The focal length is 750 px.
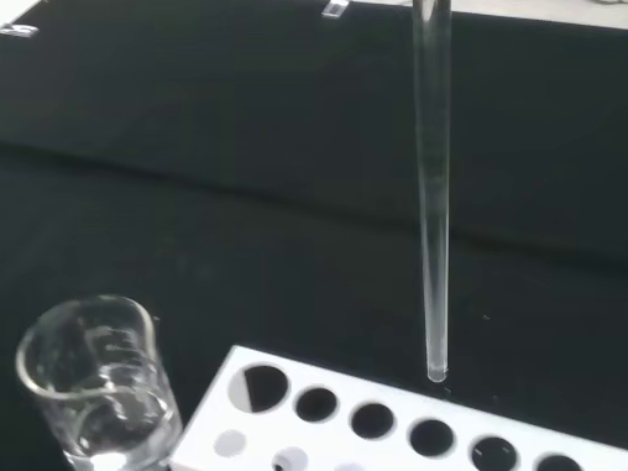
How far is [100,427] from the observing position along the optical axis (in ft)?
1.318

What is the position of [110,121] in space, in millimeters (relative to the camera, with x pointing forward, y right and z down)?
(708, -189, -106)

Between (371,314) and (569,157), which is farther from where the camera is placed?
(569,157)

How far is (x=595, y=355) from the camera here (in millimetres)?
484

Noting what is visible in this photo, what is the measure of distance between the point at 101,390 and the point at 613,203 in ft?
1.346

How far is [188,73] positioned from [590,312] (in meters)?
0.456

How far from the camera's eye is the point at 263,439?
0.355 meters

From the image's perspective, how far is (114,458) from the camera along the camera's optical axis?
0.420 m

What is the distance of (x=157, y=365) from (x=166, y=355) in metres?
0.109

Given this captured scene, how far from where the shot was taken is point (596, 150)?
2.081 ft

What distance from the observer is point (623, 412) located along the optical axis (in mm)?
454

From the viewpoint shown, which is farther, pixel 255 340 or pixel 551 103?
pixel 551 103

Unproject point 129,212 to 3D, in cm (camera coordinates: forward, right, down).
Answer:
(61.4, -15.0, -1.9)

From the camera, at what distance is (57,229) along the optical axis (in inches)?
23.78

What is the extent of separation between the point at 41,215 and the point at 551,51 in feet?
1.650

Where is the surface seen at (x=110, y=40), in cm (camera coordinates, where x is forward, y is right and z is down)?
(82.1, -21.9, -21.1)

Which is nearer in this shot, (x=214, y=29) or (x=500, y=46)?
(x=500, y=46)

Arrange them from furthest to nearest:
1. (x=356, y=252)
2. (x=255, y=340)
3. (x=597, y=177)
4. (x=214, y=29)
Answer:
(x=214, y=29)
(x=597, y=177)
(x=356, y=252)
(x=255, y=340)

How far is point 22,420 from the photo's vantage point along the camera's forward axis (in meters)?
0.476

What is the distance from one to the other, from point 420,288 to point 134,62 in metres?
0.421

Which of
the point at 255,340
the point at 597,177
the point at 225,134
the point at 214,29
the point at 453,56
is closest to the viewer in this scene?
the point at 255,340

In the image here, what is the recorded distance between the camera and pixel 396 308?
1.715 feet

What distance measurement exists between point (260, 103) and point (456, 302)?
0.982 ft
